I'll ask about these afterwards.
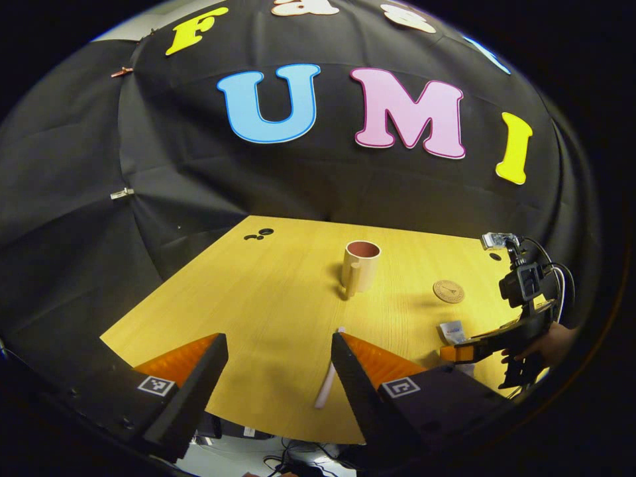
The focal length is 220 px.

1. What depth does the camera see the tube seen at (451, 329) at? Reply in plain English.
The depth of the tube seen at (451, 329) is 328 mm.
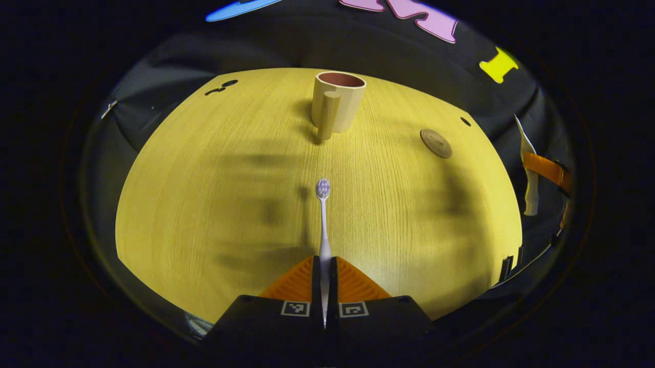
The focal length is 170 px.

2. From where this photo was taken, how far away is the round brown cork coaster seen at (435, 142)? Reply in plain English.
In camera coordinates, the round brown cork coaster seen at (435, 142) has a depth of 296 mm.
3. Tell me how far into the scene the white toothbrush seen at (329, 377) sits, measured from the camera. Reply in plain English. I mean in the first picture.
The white toothbrush seen at (329, 377) has a depth from the camera of 250 mm.
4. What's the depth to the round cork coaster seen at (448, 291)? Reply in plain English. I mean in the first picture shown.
The camera depth at the round cork coaster seen at (448, 291) is 440 mm.
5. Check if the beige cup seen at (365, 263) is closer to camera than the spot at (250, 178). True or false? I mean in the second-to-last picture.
true
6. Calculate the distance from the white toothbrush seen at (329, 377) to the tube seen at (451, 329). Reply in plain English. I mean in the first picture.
The 3D distance between the white toothbrush seen at (329, 377) and the tube seen at (451, 329) comes to 265 mm.
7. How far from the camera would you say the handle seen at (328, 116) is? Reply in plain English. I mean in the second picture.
The z-distance from the camera to the handle seen at (328, 116) is 186 mm.
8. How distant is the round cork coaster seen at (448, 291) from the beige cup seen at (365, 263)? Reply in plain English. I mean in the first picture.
As the crow flies, the beige cup seen at (365, 263) to the round cork coaster seen at (448, 291) is 249 mm.
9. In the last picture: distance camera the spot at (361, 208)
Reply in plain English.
The spot at (361, 208) lies at roughly 199 mm from the camera.
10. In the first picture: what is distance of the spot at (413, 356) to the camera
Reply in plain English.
From where the picture was taken, the spot at (413, 356) is about 285 mm away.
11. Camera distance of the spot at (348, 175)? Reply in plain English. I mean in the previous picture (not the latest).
Along the camera's viewing axis, the spot at (348, 175) is 637 mm out.
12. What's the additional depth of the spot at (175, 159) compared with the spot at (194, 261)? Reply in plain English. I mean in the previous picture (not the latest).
Subtracting the depth of the spot at (194, 261) from that of the spot at (175, 159) gives 81 mm.
